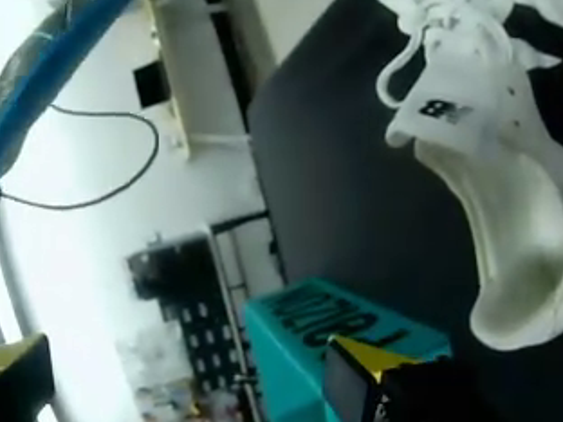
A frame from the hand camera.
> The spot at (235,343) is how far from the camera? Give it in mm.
2825 millimetres
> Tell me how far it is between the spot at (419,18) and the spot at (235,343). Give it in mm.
2892 millimetres
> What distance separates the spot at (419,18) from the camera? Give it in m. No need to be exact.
0.20 metres
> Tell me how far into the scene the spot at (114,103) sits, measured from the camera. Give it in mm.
2868 millimetres
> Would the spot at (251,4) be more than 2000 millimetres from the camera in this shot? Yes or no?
Yes
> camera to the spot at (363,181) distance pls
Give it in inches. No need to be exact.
19 inches
